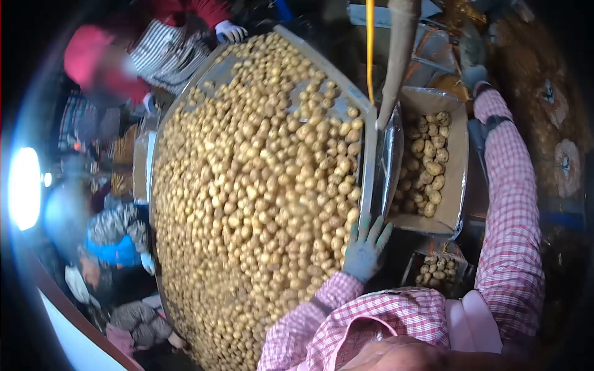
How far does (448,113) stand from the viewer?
50.5 centimetres

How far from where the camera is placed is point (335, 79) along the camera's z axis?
50.4 cm

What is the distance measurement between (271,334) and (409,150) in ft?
2.292

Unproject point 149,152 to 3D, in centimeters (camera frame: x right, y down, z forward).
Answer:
(-87.3, -24.2, 75.9)

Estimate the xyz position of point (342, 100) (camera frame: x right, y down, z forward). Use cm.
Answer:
(11.1, -30.4, 54.1)

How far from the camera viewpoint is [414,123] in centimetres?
57.8

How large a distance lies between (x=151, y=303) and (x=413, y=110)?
1.831 m

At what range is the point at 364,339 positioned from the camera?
0.201 meters

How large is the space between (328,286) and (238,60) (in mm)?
933

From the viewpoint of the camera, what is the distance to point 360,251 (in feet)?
1.438

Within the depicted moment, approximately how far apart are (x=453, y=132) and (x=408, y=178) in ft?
0.819

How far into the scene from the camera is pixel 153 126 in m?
1.033

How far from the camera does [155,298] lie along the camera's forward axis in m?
0.867

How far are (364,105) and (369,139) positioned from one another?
10.0 cm

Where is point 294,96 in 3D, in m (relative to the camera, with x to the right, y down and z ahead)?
(-0.046, -0.347, 0.591)

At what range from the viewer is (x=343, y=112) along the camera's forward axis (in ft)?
1.784

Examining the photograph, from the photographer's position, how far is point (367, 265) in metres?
0.422

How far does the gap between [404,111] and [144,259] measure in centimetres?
129.8
